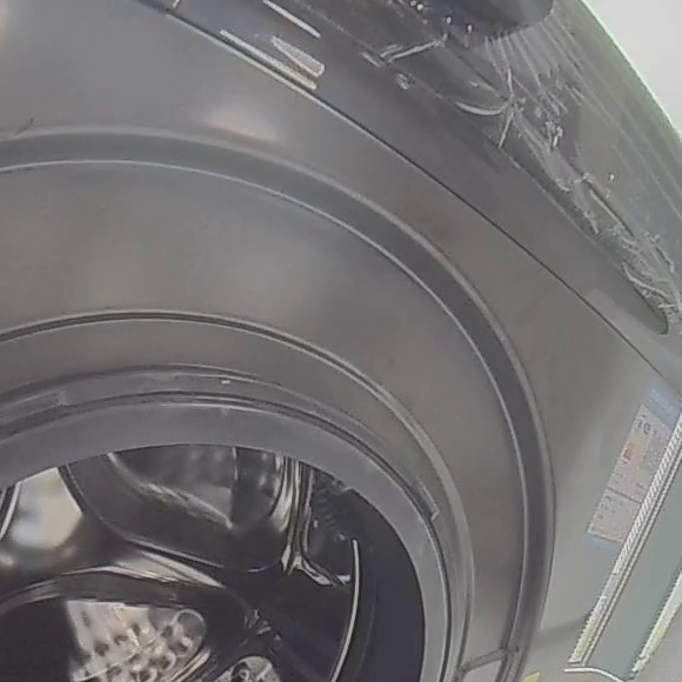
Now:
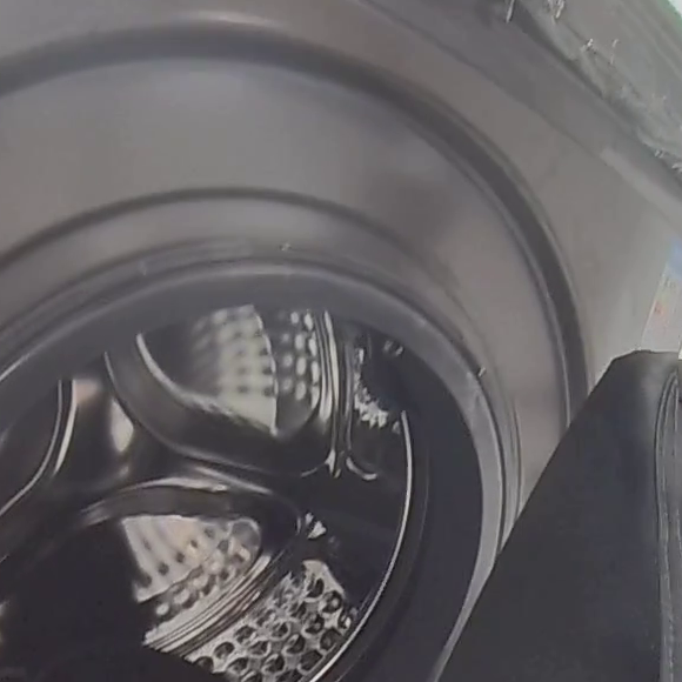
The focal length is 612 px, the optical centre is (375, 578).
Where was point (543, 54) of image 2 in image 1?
[537, 188]
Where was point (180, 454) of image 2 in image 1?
[129, 541]
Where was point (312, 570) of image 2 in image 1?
[253, 669]
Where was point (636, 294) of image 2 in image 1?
[608, 437]
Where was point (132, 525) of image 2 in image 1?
[74, 604]
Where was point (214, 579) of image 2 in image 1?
[153, 666]
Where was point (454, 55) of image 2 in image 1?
[440, 183]
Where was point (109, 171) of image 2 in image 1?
[43, 283]
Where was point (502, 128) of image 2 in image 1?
[484, 264]
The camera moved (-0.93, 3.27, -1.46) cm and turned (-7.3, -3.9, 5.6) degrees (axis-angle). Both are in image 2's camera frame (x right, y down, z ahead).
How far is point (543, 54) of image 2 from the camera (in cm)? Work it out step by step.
Match in image 1: (537, 188)
Lens distortion: too large to triangulate
Depth by eye ≈ 20.4 cm
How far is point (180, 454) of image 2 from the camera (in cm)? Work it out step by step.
Match in image 1: (129, 541)
Lens distortion: too large to triangulate
Depth by eye ≈ 52.4 cm
